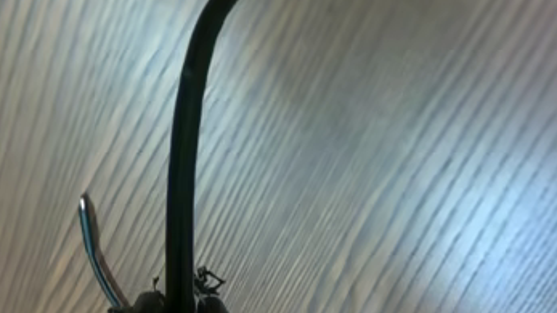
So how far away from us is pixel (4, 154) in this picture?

I'd say 310 mm.

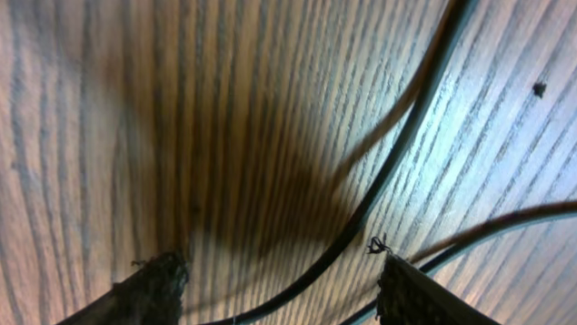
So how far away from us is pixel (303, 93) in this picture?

I'd say 79 mm.

